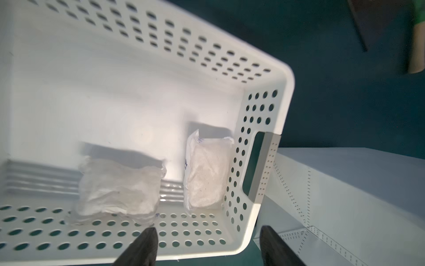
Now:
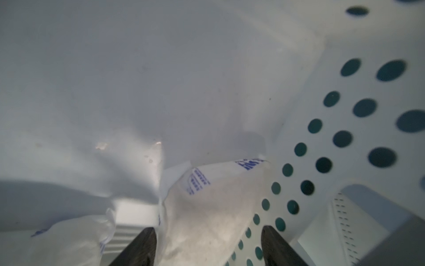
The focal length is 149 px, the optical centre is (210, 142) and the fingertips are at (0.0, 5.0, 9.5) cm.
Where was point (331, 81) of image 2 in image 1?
[246, 102]
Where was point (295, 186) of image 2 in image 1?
[242, 144]
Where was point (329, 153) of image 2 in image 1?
[249, 126]
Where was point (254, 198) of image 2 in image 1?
[226, 152]
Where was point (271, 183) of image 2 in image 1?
[235, 148]
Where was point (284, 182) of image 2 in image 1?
[239, 145]
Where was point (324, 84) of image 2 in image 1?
[245, 104]
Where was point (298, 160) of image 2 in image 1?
[242, 134]
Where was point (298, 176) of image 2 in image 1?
[243, 139]
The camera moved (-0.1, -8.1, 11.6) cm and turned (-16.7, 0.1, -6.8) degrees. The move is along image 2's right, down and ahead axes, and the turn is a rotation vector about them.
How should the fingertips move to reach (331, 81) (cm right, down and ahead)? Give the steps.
Same point in image 1: (246, 102)
Lens distortion: small
Corrected for the turn = (246, 102) rotated by (16.7, -0.1, 6.8) degrees = (258, 56)
Parallax in x = 258 - 331 = -73 px
Pixels from centre = 258 - 210 = 48 px
Depth = (focal length * move right - pixels from centre * move ahead) / parallax = (149 * (-0.1) - 48 * 11.6) / (-73) = (-14.9 - 556.8) / (-73) = -571.7 / (-73) = 7.8 cm
Right of the camera ~ 6.4 cm
Down from the camera ~ -3.0 cm
Offset = (right, down, depth) - fingertips = (6.4, -3.0, 7.8) - (0.0, 5.0, 9.5) = (6.4, -8.0, -1.7) cm
Between the fingers? no
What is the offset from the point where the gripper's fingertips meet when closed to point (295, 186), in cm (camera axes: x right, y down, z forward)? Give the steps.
Same point in image 1: (242, 144)
Lens distortion: small
Corrected for the turn = (242, 144) rotated by (16.7, -0.1, 6.8) degrees = (245, 104)
Parallax in y = 104 - 186 = -82 px
Pixels from centre = 104 - 142 = -38 px
Depth = (focal length * move down - pixels from centre * move ahead) / parallax = (149 * (-8.1) - (-38) * 11.6) / (-82) = (-1206.9 - (-440.8)) / (-82) = -766.1 / (-82) = 9.3 cm
Right of the camera ~ 5.4 cm
Down from the camera ~ 2.5 cm
Offset = (right, down, depth) - fingertips = (5.4, 2.5, 9.3) - (0.0, 5.0, 9.5) = (5.4, -2.5, -0.2) cm
Between the fingers? no
